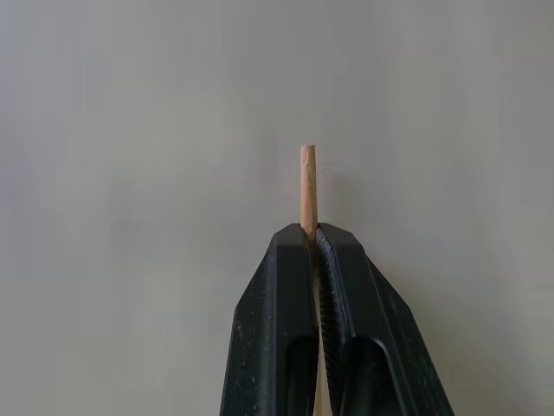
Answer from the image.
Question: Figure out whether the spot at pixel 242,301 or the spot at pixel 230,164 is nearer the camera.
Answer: the spot at pixel 242,301

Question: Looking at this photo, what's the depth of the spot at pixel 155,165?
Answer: ~11.7 centimetres

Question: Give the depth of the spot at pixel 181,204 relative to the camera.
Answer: ~11.6 centimetres

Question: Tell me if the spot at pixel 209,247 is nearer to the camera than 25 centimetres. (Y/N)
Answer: Y

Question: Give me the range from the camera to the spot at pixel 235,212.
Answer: ~11.7 centimetres

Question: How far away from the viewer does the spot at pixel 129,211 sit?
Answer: ~11.5 centimetres

